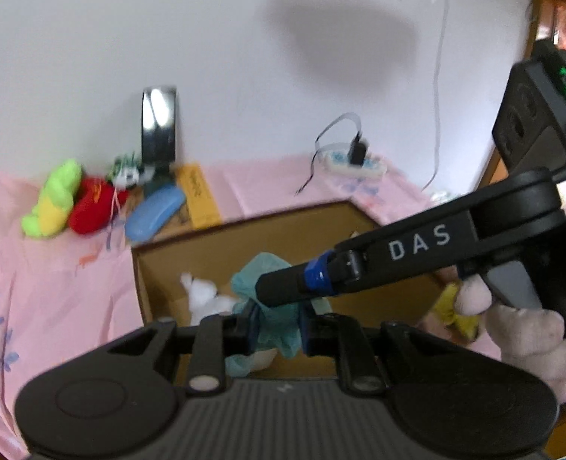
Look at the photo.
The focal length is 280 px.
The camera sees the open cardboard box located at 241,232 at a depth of 14.0 inches.
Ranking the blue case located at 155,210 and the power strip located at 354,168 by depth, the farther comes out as the power strip.
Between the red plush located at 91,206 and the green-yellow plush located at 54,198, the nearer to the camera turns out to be the green-yellow plush.
